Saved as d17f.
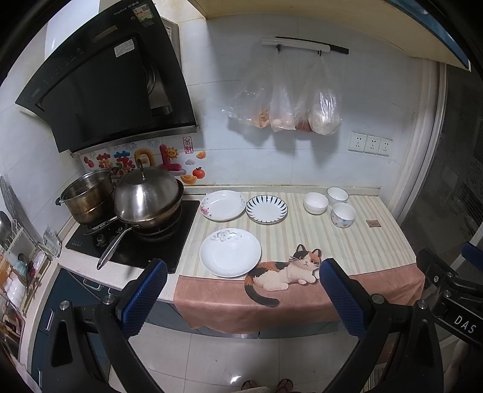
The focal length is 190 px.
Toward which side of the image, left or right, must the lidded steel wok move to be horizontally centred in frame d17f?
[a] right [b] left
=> [a]
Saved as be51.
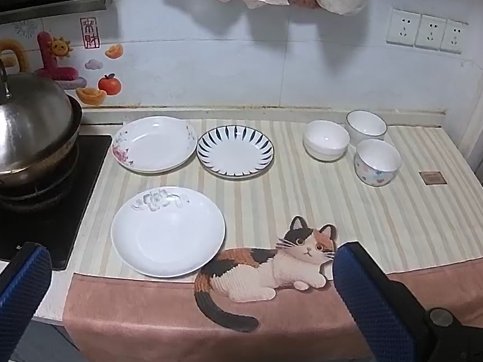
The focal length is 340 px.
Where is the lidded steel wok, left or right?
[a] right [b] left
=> [b]
